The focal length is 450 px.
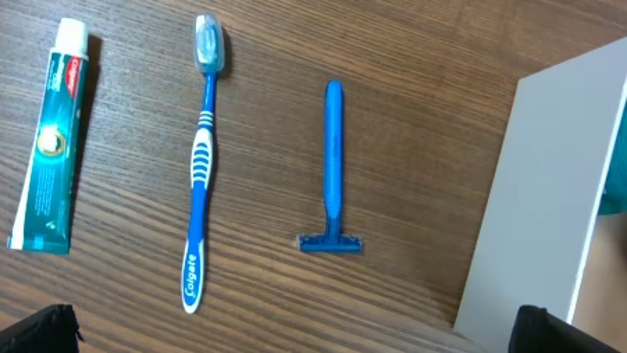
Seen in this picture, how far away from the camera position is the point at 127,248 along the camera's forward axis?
28.5cm

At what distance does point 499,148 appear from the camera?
0.325 metres

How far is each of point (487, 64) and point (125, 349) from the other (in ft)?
1.025

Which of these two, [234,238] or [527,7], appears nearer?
[234,238]

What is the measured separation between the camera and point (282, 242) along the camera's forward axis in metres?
0.300

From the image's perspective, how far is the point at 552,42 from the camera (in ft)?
1.101

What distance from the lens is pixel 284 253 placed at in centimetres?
30.0

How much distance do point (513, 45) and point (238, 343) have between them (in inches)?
11.20

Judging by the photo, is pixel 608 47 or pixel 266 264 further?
pixel 266 264

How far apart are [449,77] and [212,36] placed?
0.547 ft

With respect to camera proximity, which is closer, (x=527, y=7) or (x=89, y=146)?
(x=89, y=146)

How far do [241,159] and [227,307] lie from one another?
97mm

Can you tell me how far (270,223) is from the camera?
0.299 m

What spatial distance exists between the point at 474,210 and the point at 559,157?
7.7 centimetres

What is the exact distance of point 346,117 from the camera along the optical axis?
309mm

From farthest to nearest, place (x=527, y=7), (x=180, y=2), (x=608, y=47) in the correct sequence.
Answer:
(x=527, y=7) → (x=180, y=2) → (x=608, y=47)

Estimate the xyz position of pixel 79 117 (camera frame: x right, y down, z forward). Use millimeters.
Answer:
(-146, -37, 274)

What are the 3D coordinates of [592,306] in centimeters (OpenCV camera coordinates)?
(20.0, 9.3, 33.1)

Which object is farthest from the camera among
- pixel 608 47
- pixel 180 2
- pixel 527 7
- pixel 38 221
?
pixel 527 7

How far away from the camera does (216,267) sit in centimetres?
29.3

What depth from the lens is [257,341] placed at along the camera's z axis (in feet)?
0.968

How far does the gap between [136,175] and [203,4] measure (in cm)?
12.2

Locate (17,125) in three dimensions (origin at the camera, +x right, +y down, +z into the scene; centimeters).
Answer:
(-18.8, -3.2, 27.7)
